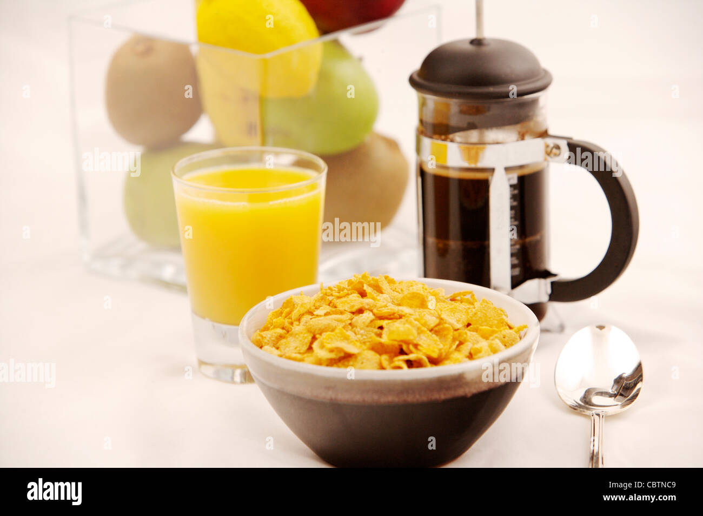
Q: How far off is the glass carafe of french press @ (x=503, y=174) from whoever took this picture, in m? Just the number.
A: 0.726
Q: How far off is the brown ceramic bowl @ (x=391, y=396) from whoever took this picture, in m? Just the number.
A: 0.584
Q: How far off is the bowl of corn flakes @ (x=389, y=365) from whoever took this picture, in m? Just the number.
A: 0.591
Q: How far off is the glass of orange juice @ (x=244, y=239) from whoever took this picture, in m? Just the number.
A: 0.698
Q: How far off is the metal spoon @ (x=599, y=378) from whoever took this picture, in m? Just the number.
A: 0.677
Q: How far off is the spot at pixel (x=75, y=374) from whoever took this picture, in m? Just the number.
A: 0.739
